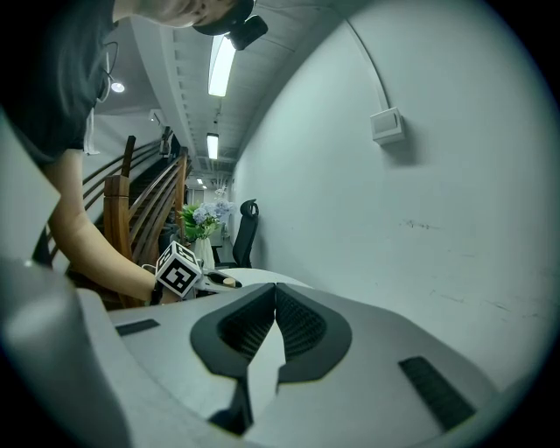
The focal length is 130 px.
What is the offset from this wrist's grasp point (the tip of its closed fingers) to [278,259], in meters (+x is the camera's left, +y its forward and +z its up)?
(-0.001, 0.815, -0.214)

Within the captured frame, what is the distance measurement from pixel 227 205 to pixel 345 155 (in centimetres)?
46.1

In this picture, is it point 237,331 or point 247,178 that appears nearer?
point 237,331

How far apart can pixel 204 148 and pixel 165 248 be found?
255.3 centimetres

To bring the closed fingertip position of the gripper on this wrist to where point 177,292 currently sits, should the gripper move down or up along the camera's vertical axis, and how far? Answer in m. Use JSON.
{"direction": "down", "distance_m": 0.078}

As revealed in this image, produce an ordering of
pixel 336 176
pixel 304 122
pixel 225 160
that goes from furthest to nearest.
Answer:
pixel 225 160
pixel 304 122
pixel 336 176

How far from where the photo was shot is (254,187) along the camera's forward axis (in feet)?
5.050

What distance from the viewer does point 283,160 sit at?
877 millimetres

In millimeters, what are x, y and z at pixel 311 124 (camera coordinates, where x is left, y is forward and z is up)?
(-165, 593, 510)

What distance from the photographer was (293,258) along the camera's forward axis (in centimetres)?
74.9

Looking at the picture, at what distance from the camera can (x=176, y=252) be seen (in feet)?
0.663

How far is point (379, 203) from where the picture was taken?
33.2 centimetres

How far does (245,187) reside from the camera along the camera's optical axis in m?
1.993

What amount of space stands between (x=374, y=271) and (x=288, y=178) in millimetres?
677

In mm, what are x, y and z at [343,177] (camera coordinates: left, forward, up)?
(-236, 447, 165)

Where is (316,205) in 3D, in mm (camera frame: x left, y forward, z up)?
(-166, 582, 76)

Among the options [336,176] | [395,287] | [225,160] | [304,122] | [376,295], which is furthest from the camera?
[225,160]

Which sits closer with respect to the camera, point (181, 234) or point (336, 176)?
point (336, 176)

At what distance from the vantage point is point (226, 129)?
84.01 inches

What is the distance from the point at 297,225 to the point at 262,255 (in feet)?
2.185

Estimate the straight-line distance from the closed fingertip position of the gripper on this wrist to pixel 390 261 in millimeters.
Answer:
372

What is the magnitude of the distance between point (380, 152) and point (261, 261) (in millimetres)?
1226

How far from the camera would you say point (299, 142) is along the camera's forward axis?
69.2cm

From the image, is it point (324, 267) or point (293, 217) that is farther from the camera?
point (293, 217)

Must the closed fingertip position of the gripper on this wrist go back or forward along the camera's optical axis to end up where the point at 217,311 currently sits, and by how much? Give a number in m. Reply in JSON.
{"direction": "back", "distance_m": 0.043}

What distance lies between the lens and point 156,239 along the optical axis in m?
1.535

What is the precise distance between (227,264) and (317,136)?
4.365 feet
